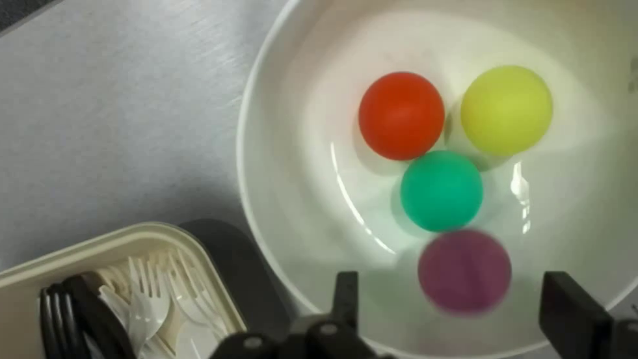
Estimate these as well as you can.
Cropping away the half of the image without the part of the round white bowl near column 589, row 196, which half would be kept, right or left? Right
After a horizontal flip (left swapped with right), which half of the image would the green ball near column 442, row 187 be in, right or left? Left
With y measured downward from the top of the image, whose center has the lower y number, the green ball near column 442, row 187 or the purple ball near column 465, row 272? The green ball
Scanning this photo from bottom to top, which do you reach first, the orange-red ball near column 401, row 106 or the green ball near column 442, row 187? The green ball
